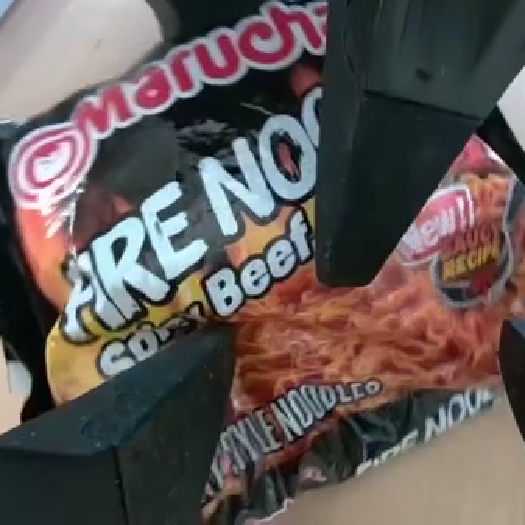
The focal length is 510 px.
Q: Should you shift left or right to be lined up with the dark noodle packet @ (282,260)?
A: Left.
